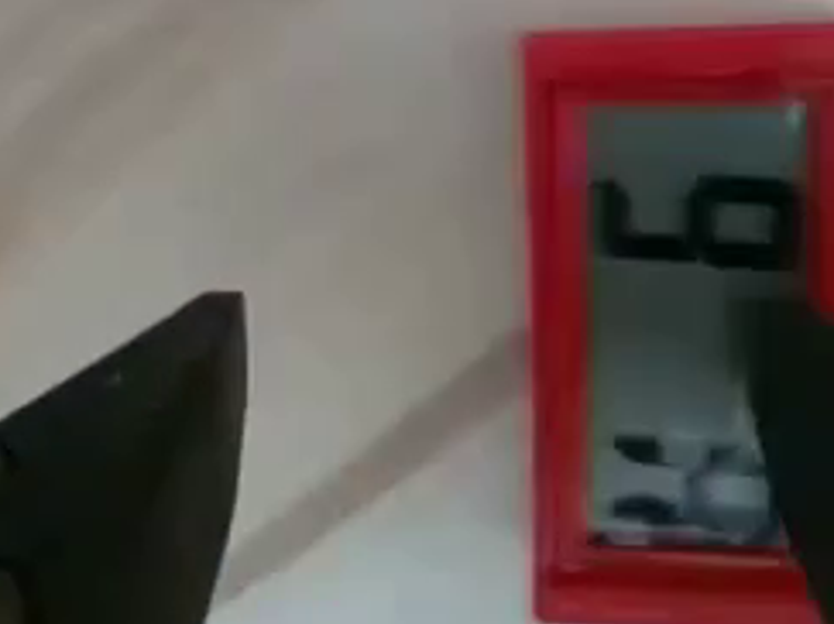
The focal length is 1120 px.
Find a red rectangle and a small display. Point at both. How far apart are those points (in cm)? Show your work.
Red rectangle: at (818, 63), depth ≈ 11.1 cm
Small display: at (695, 166), depth ≈ 11.3 cm
Difference across the image ≈ 1.6 cm
Depth difference = 11.3 − 11.1 = 0.2 cm
Distance = √(difference across the image² + depth difference²) = √(1.6² + 0.2²) = 1.6 cm
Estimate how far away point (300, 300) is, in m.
0.13
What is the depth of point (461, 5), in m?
0.12
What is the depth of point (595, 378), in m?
0.12
